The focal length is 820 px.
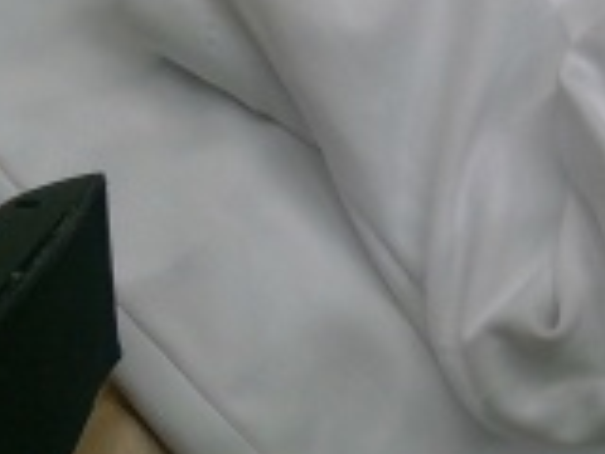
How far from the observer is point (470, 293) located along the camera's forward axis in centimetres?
10.2

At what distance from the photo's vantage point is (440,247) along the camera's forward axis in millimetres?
103

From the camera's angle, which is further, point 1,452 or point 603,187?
point 603,187

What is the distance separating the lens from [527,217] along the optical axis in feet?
0.340

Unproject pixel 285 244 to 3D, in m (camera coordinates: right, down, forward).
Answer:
(-0.002, 0.002, 0.110)

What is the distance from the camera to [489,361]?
10.0cm

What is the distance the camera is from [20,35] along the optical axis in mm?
122

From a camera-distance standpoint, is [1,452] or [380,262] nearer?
[1,452]

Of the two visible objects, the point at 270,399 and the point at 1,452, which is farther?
the point at 270,399

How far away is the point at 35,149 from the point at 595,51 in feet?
0.252

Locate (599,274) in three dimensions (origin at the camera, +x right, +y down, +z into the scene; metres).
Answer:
(0.036, 0.006, 0.098)

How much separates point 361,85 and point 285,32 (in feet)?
0.039

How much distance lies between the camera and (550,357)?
0.099 m

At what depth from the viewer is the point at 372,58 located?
0.108 meters

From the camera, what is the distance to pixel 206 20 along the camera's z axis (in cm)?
11.1

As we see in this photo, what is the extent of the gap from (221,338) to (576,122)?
52mm

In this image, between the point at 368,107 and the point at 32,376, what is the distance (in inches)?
2.15

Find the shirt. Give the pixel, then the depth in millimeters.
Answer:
[553,255], 102 millimeters
